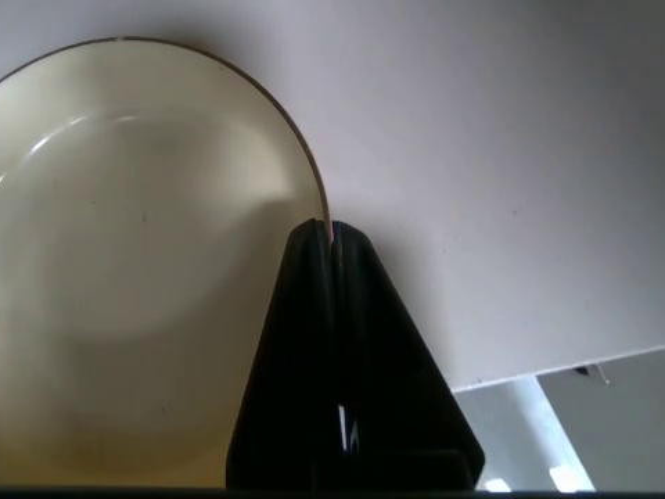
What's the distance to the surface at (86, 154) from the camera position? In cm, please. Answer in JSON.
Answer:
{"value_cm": 15.3}
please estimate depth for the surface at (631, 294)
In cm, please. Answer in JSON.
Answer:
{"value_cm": 13.9}
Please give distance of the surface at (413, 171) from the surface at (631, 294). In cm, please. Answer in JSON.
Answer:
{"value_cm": 7.2}
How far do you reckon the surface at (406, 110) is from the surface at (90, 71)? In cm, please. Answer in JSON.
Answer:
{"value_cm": 10.5}
